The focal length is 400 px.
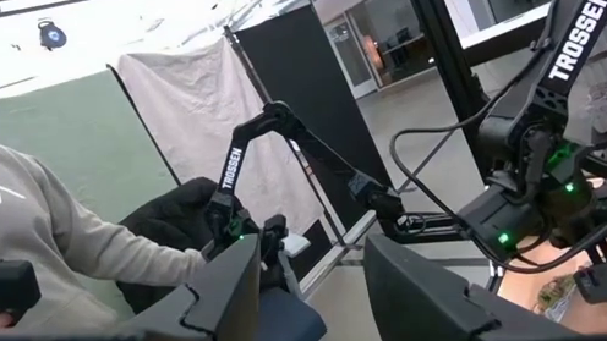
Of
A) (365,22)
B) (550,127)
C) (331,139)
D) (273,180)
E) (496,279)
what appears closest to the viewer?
(550,127)

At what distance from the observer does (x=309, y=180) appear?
9.557ft

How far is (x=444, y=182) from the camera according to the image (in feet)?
10.417

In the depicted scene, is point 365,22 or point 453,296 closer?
point 453,296

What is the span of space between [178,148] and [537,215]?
202.4cm

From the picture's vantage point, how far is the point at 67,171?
5.641 ft

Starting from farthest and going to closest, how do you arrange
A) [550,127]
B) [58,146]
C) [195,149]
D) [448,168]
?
1. [448,168]
2. [195,149]
3. [58,146]
4. [550,127]

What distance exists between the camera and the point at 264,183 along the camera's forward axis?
8.581ft

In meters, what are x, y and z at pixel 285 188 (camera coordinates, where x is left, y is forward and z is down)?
(0.128, 2.730, 0.128)

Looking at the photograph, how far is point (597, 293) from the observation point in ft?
1.457

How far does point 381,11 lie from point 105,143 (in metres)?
4.294

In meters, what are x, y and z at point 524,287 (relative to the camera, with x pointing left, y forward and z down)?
(-0.322, 0.597, 0.173)

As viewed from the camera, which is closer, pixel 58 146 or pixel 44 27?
pixel 58 146

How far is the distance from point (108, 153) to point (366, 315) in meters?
1.568

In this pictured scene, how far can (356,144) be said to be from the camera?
3.294 meters

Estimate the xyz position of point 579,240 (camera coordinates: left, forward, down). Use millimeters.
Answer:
(-314, 471, 80)

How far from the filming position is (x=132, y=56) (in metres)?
2.142

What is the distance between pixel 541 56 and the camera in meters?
0.432

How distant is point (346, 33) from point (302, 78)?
8.272 feet

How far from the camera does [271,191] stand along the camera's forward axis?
2.637 metres

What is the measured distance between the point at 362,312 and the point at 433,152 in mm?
2177

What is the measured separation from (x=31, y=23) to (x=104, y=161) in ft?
3.720

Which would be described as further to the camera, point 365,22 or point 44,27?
point 365,22
